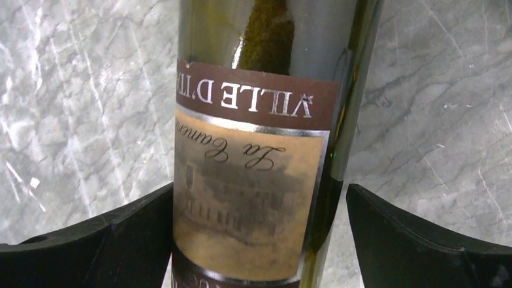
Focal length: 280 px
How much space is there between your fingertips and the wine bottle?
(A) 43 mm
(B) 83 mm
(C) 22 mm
(B) 83 mm
